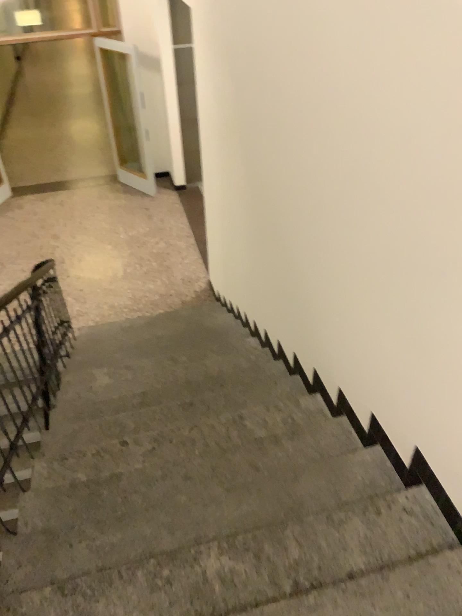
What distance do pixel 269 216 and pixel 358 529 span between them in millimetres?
2057

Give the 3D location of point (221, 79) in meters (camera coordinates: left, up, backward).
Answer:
(0.06, 1.63, -3.78)

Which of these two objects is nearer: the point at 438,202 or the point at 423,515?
the point at 438,202

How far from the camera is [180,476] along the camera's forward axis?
2.29 meters

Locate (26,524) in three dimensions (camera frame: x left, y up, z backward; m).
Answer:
(0.84, -0.92, -2.12)

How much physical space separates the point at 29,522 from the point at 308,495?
45.5 inches

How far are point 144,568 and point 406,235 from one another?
1427 mm

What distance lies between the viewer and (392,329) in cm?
198

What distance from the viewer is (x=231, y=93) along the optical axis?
3.80 meters

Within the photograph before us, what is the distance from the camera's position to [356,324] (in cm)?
231

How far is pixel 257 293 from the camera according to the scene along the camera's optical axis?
3.97 metres

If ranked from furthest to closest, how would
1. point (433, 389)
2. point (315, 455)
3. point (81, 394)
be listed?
point (81, 394), point (315, 455), point (433, 389)

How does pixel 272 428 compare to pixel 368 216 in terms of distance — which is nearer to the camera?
pixel 368 216

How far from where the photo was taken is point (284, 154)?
9.34 feet

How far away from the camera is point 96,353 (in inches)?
172

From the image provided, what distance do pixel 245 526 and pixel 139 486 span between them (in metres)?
0.57

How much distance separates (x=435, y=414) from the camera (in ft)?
5.74

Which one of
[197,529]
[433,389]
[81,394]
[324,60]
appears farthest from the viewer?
[81,394]

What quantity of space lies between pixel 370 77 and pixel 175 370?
2.44 meters

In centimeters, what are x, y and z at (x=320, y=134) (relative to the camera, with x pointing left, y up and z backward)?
(-40, 75, -230)

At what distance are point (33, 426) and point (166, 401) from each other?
763mm

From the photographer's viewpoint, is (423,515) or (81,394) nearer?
(423,515)

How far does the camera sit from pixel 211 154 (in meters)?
4.41
